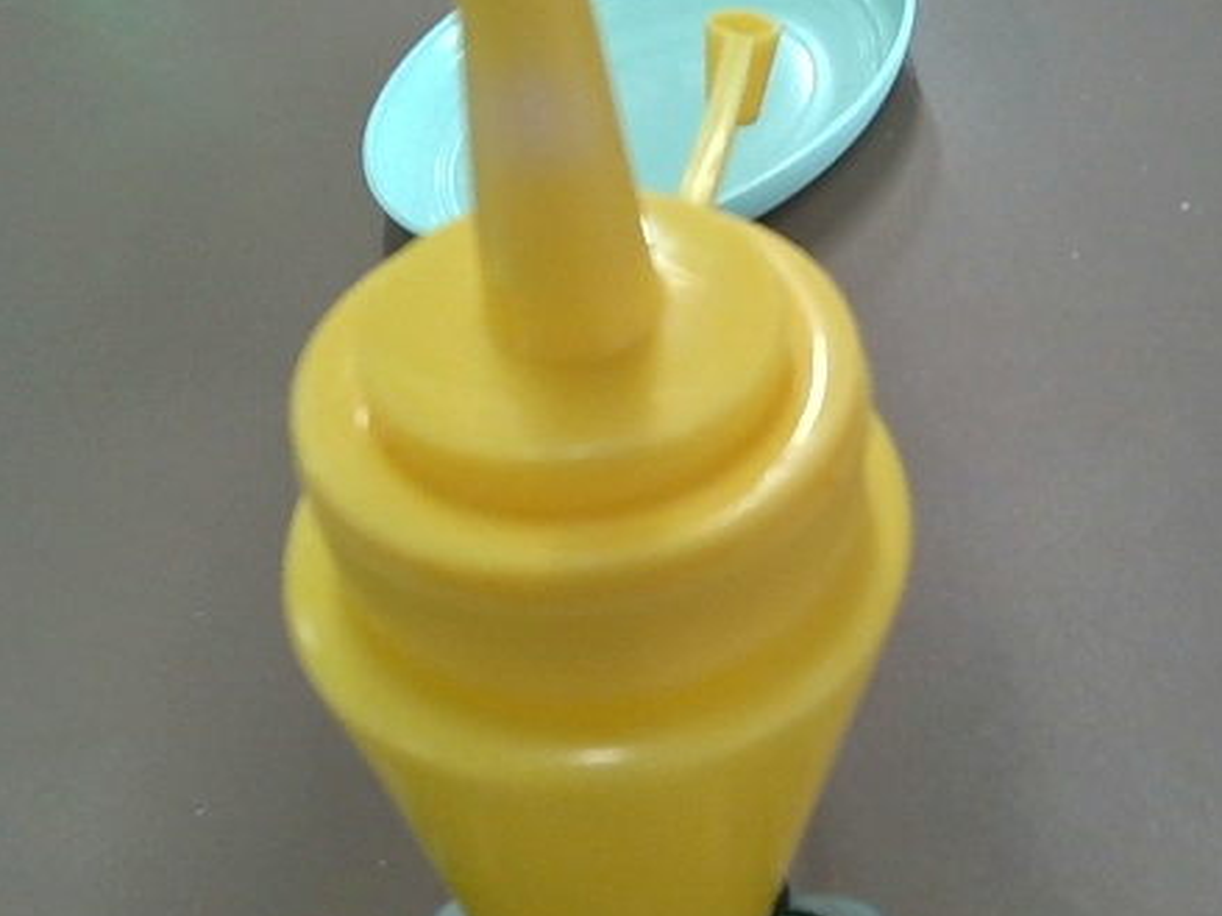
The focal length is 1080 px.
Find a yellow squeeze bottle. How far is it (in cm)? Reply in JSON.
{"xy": [599, 535], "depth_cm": 6.0}
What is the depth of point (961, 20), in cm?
37.7
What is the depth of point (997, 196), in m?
0.318
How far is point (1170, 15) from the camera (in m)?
0.348
